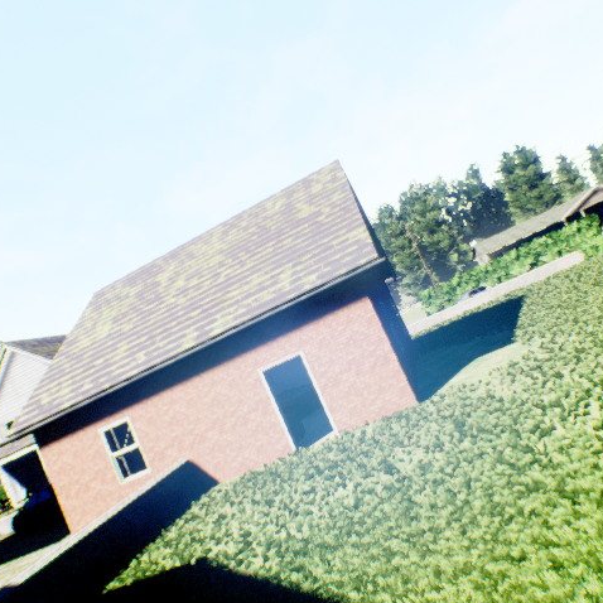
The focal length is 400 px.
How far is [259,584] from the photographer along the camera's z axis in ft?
15.3

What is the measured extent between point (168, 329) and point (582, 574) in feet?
34.7

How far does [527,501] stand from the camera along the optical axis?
12.2 ft

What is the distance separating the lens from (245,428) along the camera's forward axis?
10.2 metres

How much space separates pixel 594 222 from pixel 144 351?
2059 inches

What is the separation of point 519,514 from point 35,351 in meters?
34.5

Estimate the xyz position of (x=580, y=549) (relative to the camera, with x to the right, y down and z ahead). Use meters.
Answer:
(2.10, 1.86, 2.90)

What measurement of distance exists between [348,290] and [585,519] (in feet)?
21.9

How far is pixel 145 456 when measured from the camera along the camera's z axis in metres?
10.9

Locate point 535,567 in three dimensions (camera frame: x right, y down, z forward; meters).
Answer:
(1.77, 2.01, 2.94)

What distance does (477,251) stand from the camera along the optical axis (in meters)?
67.5

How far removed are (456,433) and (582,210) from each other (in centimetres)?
6700

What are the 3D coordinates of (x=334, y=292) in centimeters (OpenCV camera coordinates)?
(81, -23, 949)

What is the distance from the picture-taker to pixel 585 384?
5605 mm

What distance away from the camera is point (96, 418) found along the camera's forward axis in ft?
37.2

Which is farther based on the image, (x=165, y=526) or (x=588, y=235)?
(x=588, y=235)

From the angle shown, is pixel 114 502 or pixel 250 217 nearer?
pixel 114 502

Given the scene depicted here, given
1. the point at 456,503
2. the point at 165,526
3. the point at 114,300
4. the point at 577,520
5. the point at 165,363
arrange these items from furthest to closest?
the point at 114,300 → the point at 165,363 → the point at 165,526 → the point at 456,503 → the point at 577,520

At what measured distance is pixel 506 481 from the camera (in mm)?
4224

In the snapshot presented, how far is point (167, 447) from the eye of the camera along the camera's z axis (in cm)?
1078

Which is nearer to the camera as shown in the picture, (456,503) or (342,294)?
(456,503)

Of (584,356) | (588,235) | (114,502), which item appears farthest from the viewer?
(588,235)

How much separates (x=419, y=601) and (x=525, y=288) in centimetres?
2100
